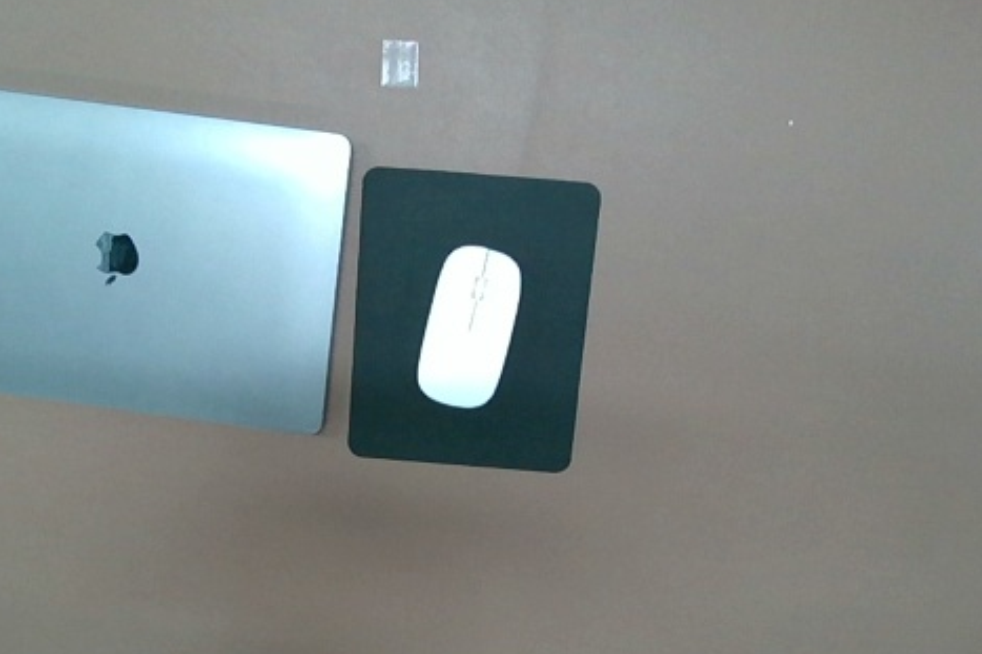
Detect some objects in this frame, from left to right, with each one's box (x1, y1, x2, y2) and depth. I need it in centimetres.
1. black mouse pad: [349, 168, 599, 471]; 56.2 cm
2. small clear plastic square: [381, 40, 418, 88]; 54.2 cm
3. white computer mouse: [416, 246, 521, 408]; 57.1 cm

